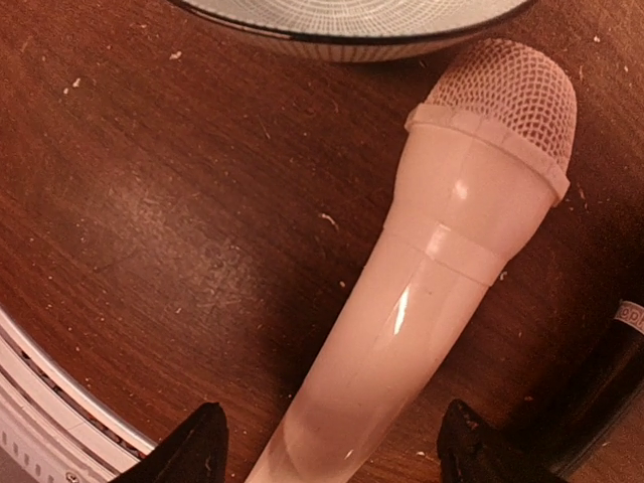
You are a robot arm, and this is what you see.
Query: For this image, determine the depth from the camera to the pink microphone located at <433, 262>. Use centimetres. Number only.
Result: 8.1
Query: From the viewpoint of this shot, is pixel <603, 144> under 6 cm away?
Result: No.
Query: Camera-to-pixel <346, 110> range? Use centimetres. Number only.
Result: 11.1
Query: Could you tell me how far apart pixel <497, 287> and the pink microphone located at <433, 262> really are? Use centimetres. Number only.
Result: 5.5
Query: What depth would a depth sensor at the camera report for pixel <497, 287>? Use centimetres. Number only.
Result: 11.8
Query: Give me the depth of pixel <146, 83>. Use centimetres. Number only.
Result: 11.0
